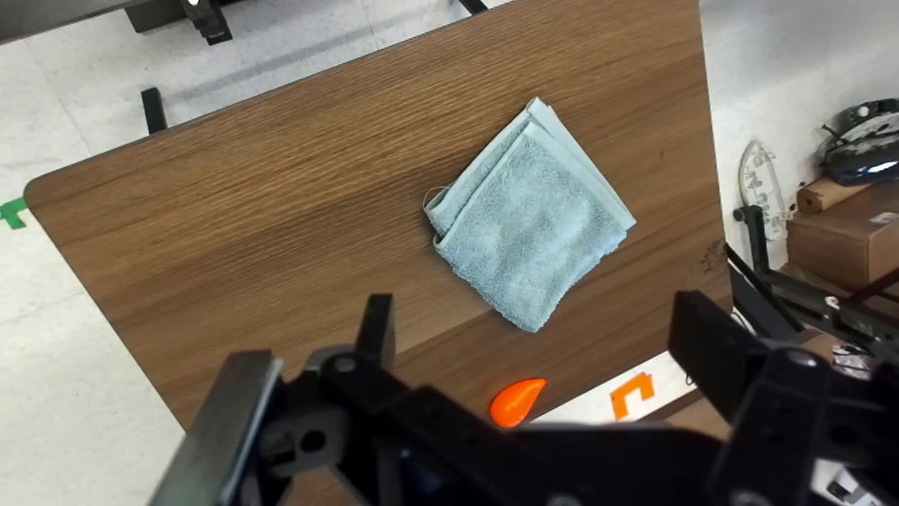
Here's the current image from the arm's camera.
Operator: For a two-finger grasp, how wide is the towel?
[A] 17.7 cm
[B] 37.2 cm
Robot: A
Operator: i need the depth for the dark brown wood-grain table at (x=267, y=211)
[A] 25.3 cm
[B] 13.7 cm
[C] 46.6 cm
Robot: C
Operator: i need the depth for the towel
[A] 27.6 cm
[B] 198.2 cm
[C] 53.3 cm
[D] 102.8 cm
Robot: C
